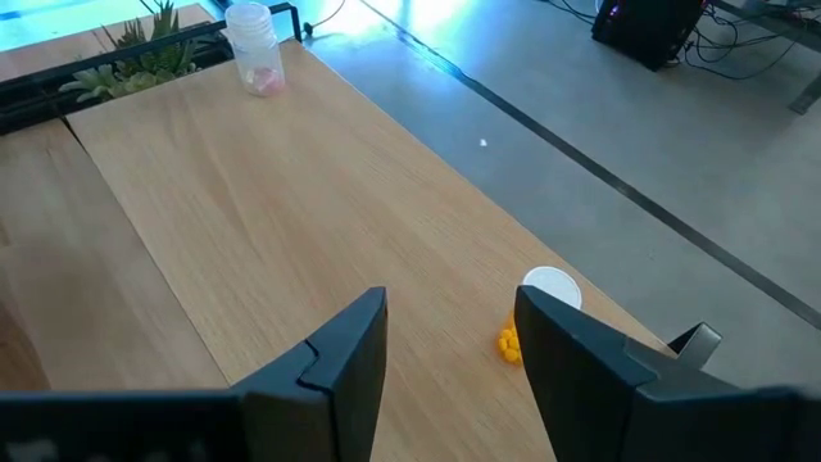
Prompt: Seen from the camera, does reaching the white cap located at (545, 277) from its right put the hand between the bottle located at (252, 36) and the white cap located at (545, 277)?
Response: no

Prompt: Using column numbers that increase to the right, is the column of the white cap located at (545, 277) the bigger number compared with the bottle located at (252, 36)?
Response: yes

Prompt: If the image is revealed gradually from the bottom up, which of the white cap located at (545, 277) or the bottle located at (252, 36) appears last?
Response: the bottle

